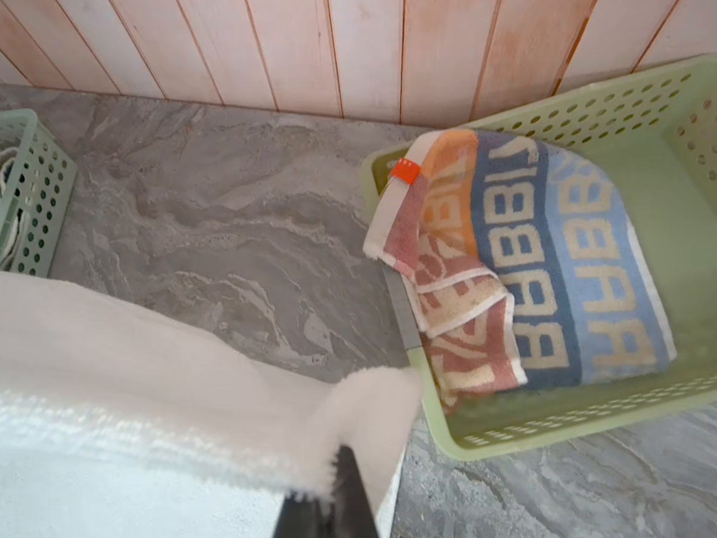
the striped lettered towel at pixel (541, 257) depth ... 14.3 in
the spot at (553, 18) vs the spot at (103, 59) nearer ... The spot at (553, 18)
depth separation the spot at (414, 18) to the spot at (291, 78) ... 3.1 in
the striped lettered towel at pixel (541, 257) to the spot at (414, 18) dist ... 8.5 in
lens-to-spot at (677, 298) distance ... 13.9 in
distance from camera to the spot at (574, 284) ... 13.9 in
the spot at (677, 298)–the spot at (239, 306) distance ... 14.3 in
